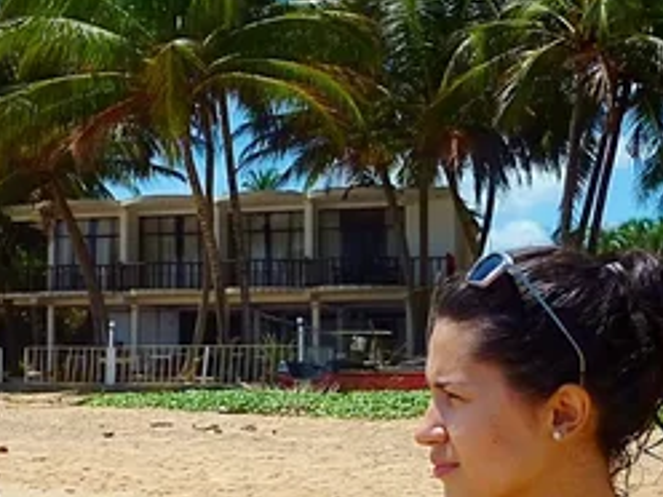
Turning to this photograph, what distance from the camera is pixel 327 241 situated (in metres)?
33.7

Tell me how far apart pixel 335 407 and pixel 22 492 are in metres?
7.05

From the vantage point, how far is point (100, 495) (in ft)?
36.6

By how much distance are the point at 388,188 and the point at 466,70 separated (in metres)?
3.91

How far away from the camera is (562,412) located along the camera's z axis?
1.55 metres

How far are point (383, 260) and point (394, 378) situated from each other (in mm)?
10784

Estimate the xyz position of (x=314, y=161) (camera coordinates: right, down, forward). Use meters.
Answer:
(-0.41, -2.01, 31.40)

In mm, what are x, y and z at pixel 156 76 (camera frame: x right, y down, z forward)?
(-3019, -2964, 23243)

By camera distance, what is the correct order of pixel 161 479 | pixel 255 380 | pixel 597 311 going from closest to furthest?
pixel 597 311, pixel 161 479, pixel 255 380

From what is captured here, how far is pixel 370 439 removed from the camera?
14.4m

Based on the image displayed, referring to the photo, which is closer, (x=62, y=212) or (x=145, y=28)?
(x=145, y=28)

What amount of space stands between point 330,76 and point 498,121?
3.26 metres

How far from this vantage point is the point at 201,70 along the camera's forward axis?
2390cm

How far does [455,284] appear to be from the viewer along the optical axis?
1.66 meters

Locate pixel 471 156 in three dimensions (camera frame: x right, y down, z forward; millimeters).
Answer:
(3072, -2020, 30053)

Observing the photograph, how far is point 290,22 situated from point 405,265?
7.18 metres

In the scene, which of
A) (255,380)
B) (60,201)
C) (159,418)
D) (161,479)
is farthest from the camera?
(60,201)

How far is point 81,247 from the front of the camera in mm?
30475

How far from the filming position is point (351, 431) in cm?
1533

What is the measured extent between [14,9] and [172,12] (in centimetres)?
338

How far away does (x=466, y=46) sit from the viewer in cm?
2640

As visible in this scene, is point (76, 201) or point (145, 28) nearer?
point (145, 28)

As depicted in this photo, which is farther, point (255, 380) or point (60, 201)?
point (60, 201)
